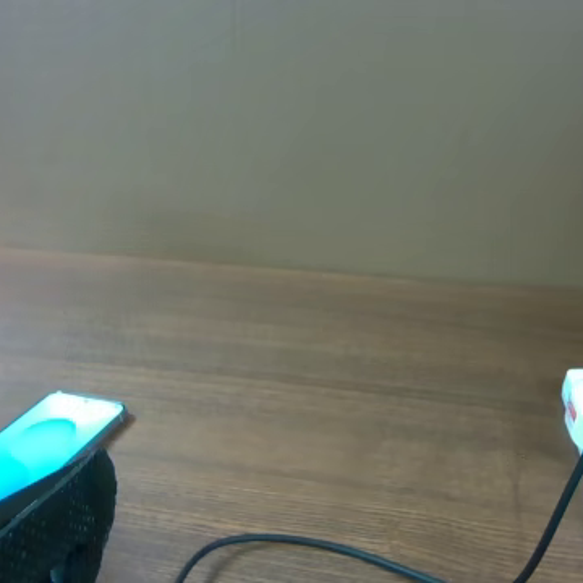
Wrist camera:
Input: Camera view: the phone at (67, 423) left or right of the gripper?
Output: Going by the photo, left.
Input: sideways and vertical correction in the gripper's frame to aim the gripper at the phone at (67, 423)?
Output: You'd move 214 mm left and 167 mm down.
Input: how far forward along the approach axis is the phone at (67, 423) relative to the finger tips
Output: The phone at (67, 423) is 221 mm ahead.
